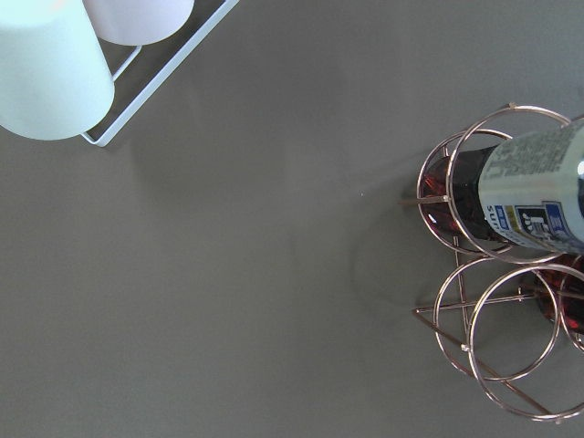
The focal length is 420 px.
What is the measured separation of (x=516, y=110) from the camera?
0.339 meters

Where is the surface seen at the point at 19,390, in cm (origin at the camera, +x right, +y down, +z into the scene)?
(-22.5, 13.9, 34.8)

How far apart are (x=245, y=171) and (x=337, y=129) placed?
8.2cm

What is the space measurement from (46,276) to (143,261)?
0.080m

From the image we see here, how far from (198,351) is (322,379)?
4.07 inches

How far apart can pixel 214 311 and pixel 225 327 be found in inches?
0.61

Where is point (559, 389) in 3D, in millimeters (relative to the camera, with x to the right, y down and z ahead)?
(218, 137, 344)

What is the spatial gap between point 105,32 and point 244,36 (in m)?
0.121

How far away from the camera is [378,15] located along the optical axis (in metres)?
0.339

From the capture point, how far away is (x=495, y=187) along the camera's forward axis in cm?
23.4

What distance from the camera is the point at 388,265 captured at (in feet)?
1.127

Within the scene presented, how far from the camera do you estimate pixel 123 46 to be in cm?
33.4

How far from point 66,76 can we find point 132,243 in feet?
0.513

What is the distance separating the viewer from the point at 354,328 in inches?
13.57

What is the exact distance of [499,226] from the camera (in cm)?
24.1

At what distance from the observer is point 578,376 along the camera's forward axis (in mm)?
344

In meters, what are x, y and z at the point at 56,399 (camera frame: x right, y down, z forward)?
(-0.194, 0.146, 0.347)

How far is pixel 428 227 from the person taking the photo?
342mm
